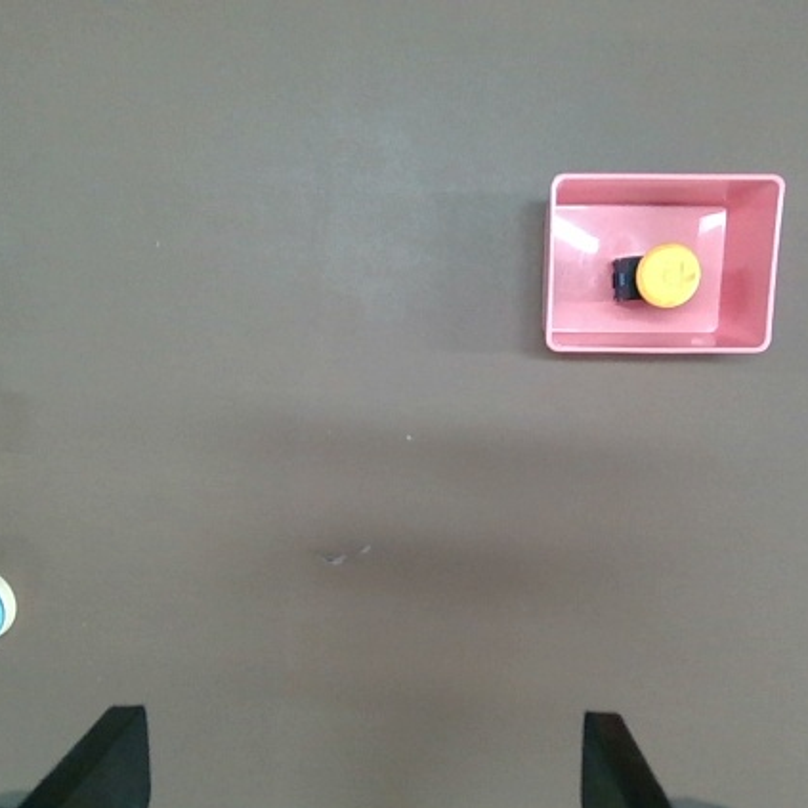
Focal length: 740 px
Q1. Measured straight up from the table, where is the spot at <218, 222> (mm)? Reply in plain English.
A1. The spot at <218, 222> is 0 millimetres above the table.

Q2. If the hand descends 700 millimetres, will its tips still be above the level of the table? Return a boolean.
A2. false

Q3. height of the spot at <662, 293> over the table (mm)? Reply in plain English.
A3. The spot at <662, 293> is 77 millimetres above the table.

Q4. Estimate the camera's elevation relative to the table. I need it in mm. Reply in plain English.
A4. The camera is 551 millimetres above the table.

